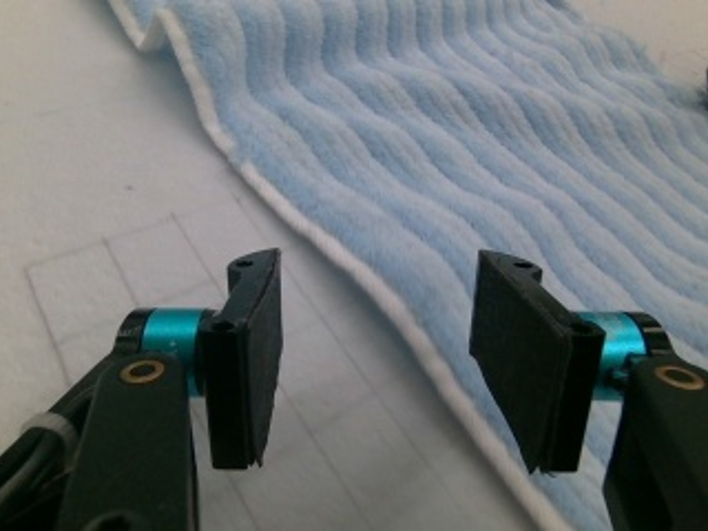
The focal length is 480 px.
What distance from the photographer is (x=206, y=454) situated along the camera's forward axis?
97 millimetres

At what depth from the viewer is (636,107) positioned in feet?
0.788

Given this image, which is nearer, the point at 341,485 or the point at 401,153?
the point at 341,485

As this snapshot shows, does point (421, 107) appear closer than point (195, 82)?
No

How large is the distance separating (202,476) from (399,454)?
0.145 ft

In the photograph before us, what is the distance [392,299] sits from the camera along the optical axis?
0.444ft

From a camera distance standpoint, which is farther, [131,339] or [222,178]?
[222,178]

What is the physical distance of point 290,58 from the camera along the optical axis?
0.598ft

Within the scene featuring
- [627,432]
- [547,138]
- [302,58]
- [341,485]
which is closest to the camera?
[627,432]

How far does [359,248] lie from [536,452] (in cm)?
8.1

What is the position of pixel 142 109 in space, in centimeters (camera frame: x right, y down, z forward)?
(-7.3, -5.4, 16.1)

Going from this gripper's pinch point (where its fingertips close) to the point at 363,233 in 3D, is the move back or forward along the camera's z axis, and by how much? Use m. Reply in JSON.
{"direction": "forward", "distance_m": 0.036}

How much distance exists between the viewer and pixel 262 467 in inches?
4.04

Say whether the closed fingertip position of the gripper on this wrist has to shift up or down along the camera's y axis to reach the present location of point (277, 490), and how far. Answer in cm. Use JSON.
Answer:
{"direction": "down", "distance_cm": 4.0}

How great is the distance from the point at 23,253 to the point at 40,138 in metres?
0.045

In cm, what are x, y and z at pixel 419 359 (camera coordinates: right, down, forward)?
(1.7, 2.5, 12.8)

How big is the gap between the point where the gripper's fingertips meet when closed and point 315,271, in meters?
0.029

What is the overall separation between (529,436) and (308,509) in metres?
0.049

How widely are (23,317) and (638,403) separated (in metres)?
0.123

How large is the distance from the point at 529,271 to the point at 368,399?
50mm

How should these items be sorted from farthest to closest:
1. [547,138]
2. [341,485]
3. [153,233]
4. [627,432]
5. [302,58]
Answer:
[547,138] > [302,58] > [153,233] > [341,485] > [627,432]

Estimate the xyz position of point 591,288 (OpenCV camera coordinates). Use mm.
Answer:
(78, 8, 161)

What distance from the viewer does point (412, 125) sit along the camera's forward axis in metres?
0.186

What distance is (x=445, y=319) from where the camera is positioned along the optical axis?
0.135m

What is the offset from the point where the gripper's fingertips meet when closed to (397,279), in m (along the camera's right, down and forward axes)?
(0.008, -0.003, 0.027)

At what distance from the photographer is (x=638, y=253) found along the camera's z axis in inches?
7.03

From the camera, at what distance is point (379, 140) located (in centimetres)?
17.5
